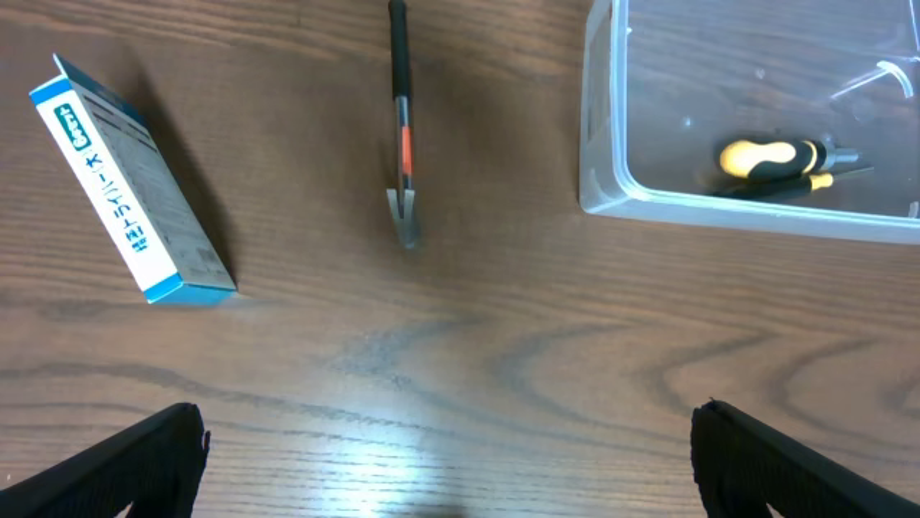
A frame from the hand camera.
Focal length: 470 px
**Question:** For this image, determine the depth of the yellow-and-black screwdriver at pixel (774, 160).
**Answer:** ~343 mm.

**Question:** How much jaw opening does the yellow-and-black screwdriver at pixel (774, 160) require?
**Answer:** ~29 mm.

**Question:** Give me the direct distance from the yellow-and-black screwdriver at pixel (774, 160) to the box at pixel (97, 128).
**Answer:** ~439 mm.

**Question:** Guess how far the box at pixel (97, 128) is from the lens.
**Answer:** ~249 mm.

